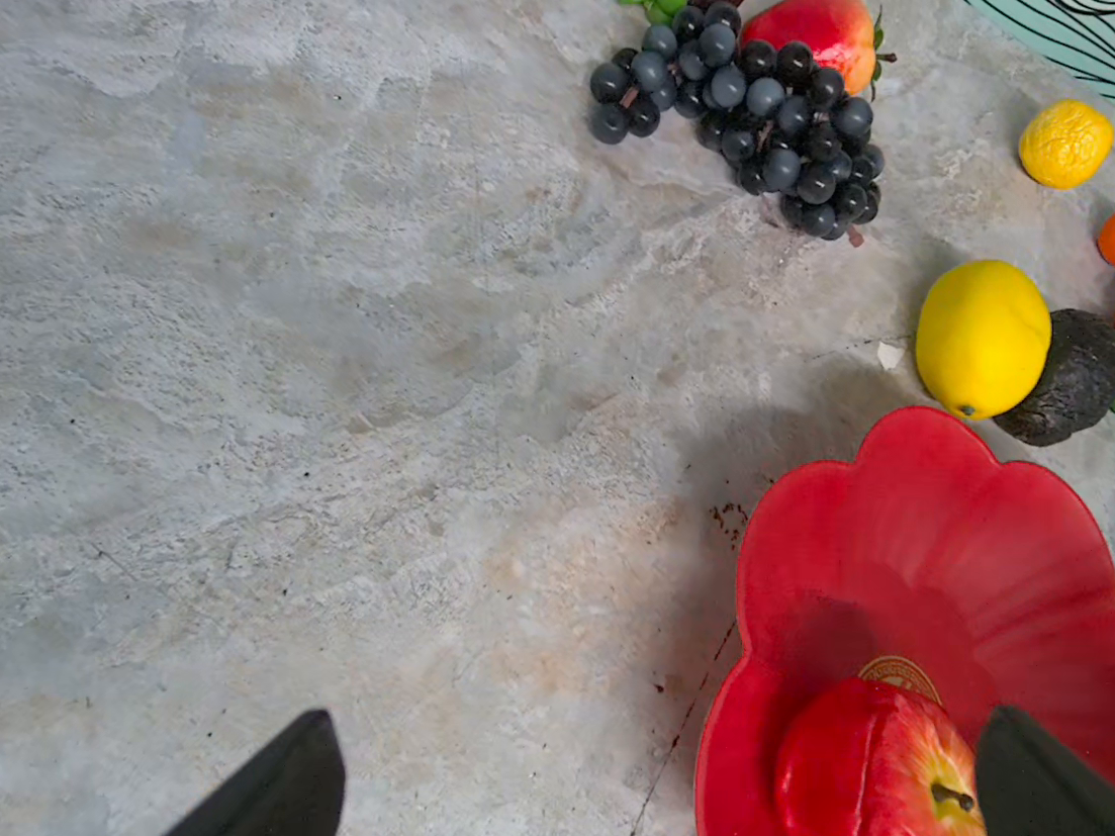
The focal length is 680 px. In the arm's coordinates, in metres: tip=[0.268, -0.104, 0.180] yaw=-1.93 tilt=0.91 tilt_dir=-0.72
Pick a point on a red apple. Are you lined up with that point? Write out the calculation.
Red apple: pixel (878, 765)
Going straight down, the gripper lands at: (446, 674)
Offset right in the picture ≈ 0.134 m
Offset up in the picture ≈ -0.028 m
Picture right, in the arm's axes = (cos(yaw), sin(yaw)) = (cos(-1.93), sin(-1.93)) = (-0.352, -0.936)
Picture up, in the arm's axes = (-sin(yaw), cos(yaw)) = (0.936, -0.352)
Move = offset right · picture right + offset up · picture up = 0.134 · (-0.352, -0.936) + (-0.028) · (0.936, -0.352) = (-0.073, -0.116) m
Target = tip + move = (0.268, -0.104) + (-0.073, -0.116) = (0.195, -0.220) m
Distance to move = √((-0.073)² + (-0.116)²) = 0.137 m
Lined up (within 0.02 m)? 0.137 ≥ 0.02, so no
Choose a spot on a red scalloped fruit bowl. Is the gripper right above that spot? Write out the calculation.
Red scalloped fruit bowl: pixel (932, 554)
Going straight down, the gripper lands at: (446, 674)
Offset right in the picture ≈ 0.227 m
Offset up in the picture ≈ 0.045 m
Picture right, in the arm's axes = (cos(yaw), sin(yaw)) = (cos(-1.93), sin(-1.93)) = (-0.352, -0.936)
Picture up, in the arm's axes = (-sin(yaw), cos(yaw)) = (0.936, -0.352)
Move = offset right · picture right + offset up · picture up = 0.227 · (-0.352, -0.936) + 0.045 · (0.936, -0.352) = (-0.038, -0.228) m
Target = tip + move = (0.268, -0.104) + (-0.038, -0.228) = (0.230, -0.332) m
Distance to move = √((-0.038)² + (-0.228)²) = 0.231 m
Lined up (within 0.02 m)? 0.231 ≥ 0.02, so no
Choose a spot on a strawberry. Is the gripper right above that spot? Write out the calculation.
Strawberry: pixel (825, 15)
Going straight down, the gripper lands at: (446, 674)
Offset right in the picture ≈ 0.161 m
Offset up in the picture ≈ 0.305 m
Picture right, in the arm's axes = (cos(yaw), sin(yaw)) = (cos(-1.93), sin(-1.93)) = (-0.352, -0.936)
Picture up, in the arm's axes = (-sin(yaw), cos(yaw)) = (0.936, -0.352)
Move = offset right · picture right + offset up · picture up = 0.161 · (-0.352, -0.936) + 0.305 · (0.936, -0.352) = (0.229, -0.258) m
Target = tip + move = (0.268, -0.104) + (0.229, -0.258) = (0.497, -0.362) m
Distance to move = √(0.229² + (-0.258)²) = 0.345 m
Lined up (within 0.02 m)? 0.345 ≥ 0.02, so no
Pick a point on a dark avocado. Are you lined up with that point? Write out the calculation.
Dark avocado: pixel (1088, 365)
Going straight down, the gripper lands at: (446, 674)
Offset right in the picture ≈ 0.314 m
Offset up in the picture ≈ 0.136 m
Picture right, in the arm's axes = (cos(yaw), sin(yaw)) = (cos(-1.93), sin(-1.93)) = (-0.352, -0.936)
Picture up, in the arm's axes = (-sin(yaw), cos(yaw)) = (0.936, -0.352)
Move = offset right · picture right + offset up · picture up = 0.314 · (-0.352, -0.936) + 0.136 · (0.936, -0.352) = (0.017, -0.342) m
Target = tip + move = (0.268, -0.104) + (0.017, -0.342) = (0.285, -0.446) m
Distance to move = √(0.017² + (-0.342)²) = 0.342 m
Lined up (within 0.02 m)? 0.342 ≥ 0.02, so no
